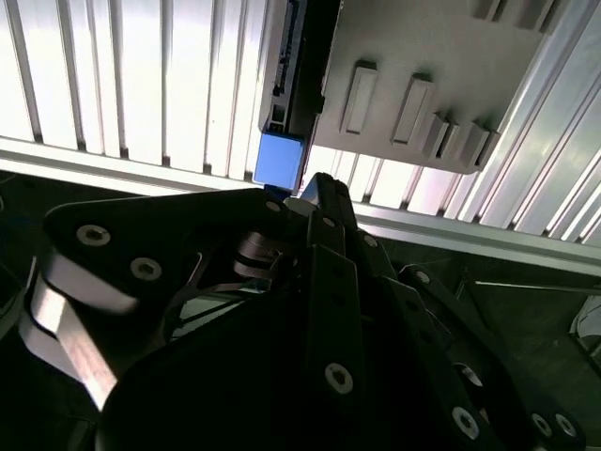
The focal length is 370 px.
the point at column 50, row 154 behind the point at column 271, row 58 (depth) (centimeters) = 5.7
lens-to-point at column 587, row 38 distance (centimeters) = 28.9
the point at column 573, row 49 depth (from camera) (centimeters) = 29.4
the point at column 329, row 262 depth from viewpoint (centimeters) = 9.7
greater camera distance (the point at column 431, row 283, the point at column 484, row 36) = point at column 484, row 36
